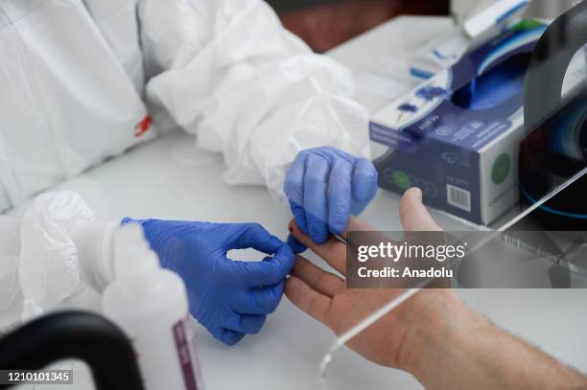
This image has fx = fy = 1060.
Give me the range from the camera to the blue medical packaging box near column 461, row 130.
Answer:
It's roughly 0.935 m from the lens.
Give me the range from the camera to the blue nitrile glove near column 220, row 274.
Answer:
It's roughly 0.834 m from the lens.
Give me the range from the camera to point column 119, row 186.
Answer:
It's roughly 1.052 m from the lens.
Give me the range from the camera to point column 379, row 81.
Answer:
It's roughly 1.124 m from the lens.
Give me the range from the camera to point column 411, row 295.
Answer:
It's roughly 0.780 m from the lens.
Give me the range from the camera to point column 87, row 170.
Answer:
It's roughly 1.086 m from the lens.
